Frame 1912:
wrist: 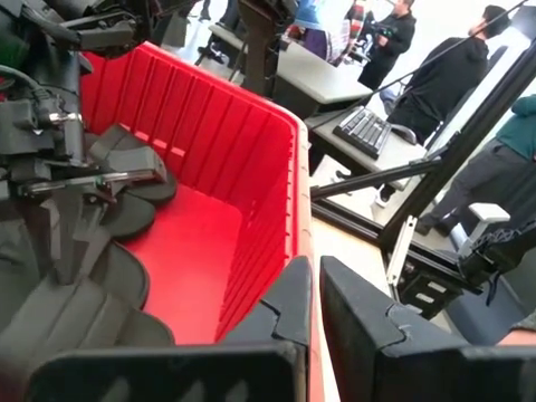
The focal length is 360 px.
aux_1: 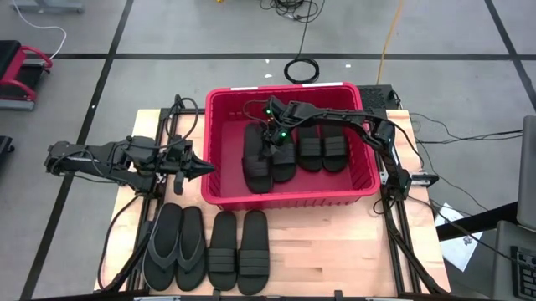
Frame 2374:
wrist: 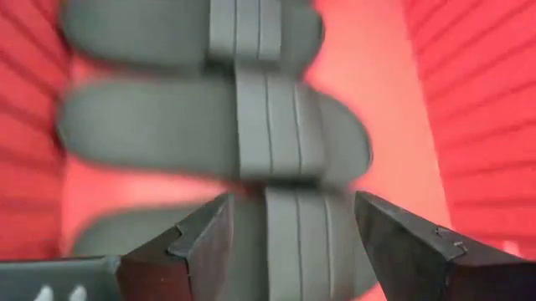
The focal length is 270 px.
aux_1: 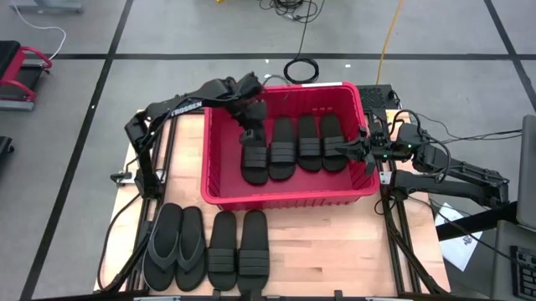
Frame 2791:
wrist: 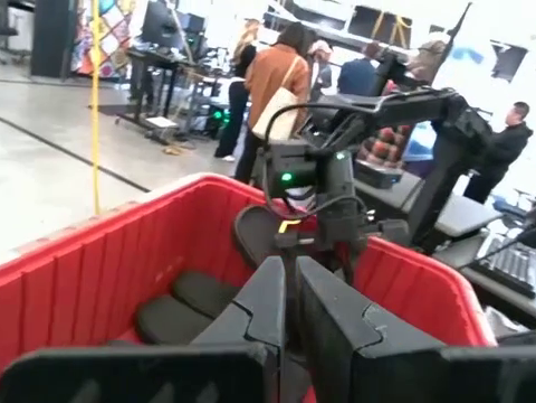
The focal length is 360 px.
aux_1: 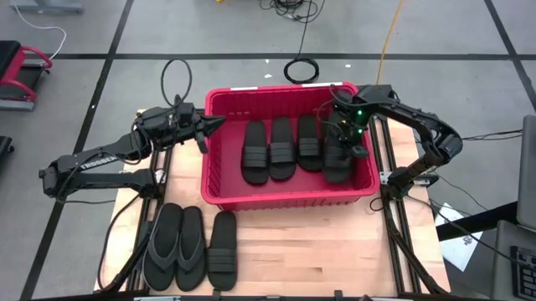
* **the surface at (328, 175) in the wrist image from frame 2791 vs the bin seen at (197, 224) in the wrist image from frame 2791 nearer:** The surface at (328, 175) in the wrist image from frame 2791.
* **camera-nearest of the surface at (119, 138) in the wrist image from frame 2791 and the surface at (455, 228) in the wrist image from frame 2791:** The surface at (455, 228) in the wrist image from frame 2791.
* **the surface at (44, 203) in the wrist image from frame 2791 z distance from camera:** 237.8 cm.
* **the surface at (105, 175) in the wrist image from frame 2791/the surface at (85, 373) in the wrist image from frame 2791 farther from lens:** The surface at (105, 175) in the wrist image from frame 2791.
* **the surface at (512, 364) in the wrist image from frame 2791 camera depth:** 3.6 cm.
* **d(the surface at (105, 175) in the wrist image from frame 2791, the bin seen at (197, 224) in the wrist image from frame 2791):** 280.0 cm.
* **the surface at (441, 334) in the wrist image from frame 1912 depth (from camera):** 5.9 cm.
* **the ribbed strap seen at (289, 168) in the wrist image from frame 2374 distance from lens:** 22.5 cm.
